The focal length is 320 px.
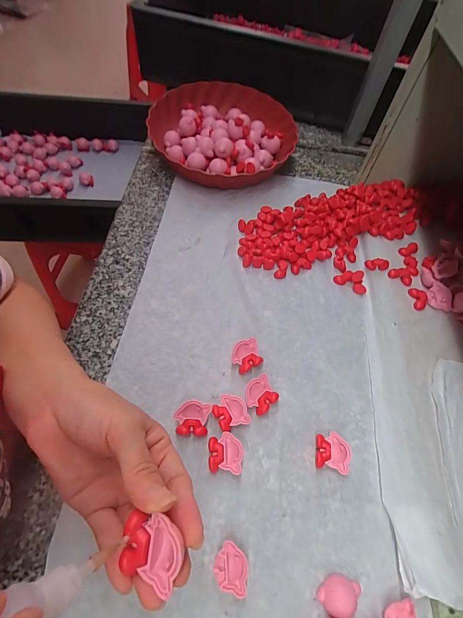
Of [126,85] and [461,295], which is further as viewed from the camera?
[126,85]

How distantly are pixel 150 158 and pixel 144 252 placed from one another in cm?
21.1

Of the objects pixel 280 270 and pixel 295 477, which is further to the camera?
pixel 280 270

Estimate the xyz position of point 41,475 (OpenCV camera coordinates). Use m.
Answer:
(-0.180, 0.157, 0.300)

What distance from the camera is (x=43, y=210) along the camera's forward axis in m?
0.64

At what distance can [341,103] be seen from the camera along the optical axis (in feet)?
2.35

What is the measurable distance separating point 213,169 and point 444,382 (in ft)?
1.36

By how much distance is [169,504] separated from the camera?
17.1 centimetres

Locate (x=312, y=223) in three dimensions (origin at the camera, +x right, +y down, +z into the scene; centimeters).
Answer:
(12.0, -12.7, 47.2)

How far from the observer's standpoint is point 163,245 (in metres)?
0.45

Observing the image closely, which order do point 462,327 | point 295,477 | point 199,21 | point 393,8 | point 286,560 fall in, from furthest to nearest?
1. point 199,21
2. point 393,8
3. point 462,327
4. point 295,477
5. point 286,560

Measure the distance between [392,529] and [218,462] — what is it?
0.564ft

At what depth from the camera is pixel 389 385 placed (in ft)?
1.20

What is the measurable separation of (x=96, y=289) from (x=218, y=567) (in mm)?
322

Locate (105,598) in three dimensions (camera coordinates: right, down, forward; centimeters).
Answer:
(-10.2, 23.6, 25.9)

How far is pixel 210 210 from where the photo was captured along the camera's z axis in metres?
0.49

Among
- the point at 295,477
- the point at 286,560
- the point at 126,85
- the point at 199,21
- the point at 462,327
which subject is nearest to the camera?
the point at 286,560

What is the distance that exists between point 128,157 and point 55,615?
983mm

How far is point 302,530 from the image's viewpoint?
29.4cm

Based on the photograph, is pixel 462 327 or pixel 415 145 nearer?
pixel 462 327

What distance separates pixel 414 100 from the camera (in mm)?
426

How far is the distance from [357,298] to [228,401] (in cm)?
22.9

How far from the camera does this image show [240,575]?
265 mm
